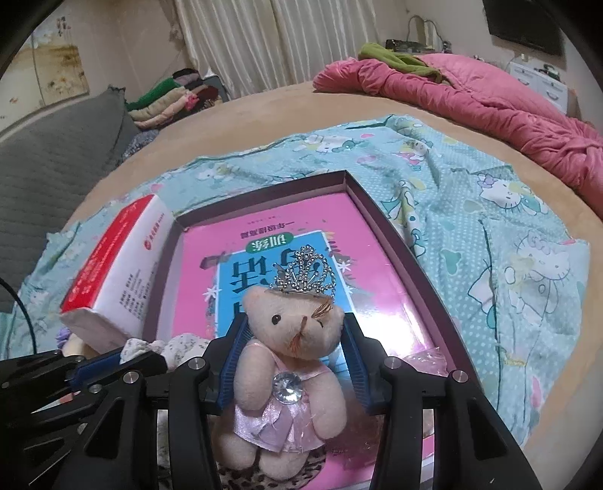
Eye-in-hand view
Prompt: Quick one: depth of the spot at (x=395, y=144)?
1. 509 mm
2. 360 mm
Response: 2. 360 mm

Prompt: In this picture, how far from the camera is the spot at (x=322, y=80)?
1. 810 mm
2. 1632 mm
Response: 1. 810 mm

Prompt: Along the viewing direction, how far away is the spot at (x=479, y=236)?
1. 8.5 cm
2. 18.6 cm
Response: 2. 18.6 cm

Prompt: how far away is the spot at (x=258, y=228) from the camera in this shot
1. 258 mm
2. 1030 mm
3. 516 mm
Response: 1. 258 mm

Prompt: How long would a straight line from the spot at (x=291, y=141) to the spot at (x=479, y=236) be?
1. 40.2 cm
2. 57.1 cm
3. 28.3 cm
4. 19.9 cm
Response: 1. 40.2 cm

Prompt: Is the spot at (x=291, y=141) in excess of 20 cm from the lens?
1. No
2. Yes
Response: 2. Yes

